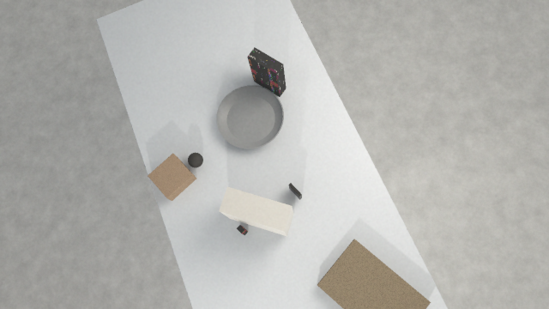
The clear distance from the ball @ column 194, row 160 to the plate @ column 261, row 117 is 79 mm.
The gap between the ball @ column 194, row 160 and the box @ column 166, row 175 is 10 mm.
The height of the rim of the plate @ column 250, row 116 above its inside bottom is 20 mm.
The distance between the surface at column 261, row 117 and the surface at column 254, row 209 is 322 mm.
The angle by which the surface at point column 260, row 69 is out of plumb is 1 deg.
